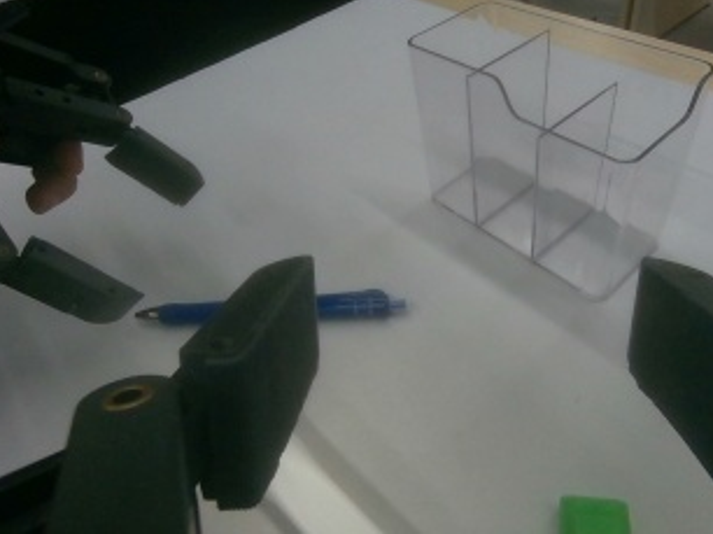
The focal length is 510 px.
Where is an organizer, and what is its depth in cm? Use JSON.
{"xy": [597, 127], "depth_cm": 24.4}
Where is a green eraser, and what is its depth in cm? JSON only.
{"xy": [581, 507], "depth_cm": 17.8}
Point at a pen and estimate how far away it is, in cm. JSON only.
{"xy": [355, 306], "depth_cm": 25.6}
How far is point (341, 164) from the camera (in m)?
0.354
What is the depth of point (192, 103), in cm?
43.8
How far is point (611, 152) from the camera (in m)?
0.255
